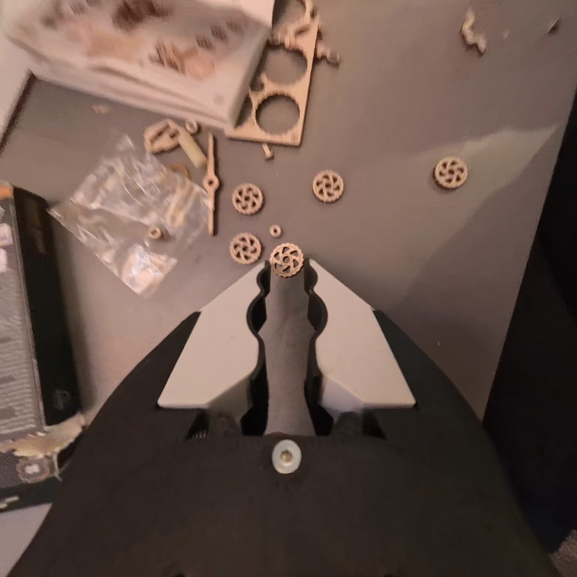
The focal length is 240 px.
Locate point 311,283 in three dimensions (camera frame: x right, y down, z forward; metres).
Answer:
(0.011, -0.002, 0.118)

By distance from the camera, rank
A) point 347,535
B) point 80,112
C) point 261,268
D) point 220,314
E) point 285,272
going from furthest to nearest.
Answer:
1. point 80,112
2. point 285,272
3. point 261,268
4. point 220,314
5. point 347,535

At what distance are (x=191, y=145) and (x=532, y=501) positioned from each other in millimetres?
336

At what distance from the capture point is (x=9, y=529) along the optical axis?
0.163 meters

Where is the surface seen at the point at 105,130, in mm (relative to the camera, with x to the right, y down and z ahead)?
(-138, -119, 182)

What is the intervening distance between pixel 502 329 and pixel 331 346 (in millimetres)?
151

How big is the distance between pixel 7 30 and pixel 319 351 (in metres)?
0.292

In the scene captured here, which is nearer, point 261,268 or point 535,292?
point 261,268

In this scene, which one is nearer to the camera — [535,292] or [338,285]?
[338,285]

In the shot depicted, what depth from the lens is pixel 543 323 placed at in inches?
6.26

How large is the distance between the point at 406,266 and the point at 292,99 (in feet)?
0.484

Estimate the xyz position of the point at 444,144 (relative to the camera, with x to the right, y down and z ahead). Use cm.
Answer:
(11.0, -10.2, 17.1)

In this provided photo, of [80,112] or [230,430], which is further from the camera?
[80,112]

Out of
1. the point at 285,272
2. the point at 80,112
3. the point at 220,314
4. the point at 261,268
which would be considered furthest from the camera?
the point at 80,112

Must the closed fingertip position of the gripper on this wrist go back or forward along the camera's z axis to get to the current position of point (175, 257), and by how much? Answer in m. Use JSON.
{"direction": "forward", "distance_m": 0.021}

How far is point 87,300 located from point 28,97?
16.7 cm

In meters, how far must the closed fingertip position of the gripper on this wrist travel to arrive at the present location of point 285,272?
0.007

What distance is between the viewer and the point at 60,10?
0.173 m

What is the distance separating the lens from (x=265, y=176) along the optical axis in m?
0.175

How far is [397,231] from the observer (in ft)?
0.552

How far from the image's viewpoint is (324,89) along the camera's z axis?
0.586 feet

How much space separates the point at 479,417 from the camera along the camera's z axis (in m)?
0.156

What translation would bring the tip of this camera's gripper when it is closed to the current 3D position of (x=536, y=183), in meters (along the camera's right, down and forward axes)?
(0.170, -0.056, 0.014)

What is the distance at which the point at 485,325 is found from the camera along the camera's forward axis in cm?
16.0

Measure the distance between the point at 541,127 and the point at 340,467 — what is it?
0.253 m

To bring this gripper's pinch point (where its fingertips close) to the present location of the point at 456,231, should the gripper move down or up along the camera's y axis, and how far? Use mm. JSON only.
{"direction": "up", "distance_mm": 24}

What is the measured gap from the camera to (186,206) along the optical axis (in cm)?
17.5
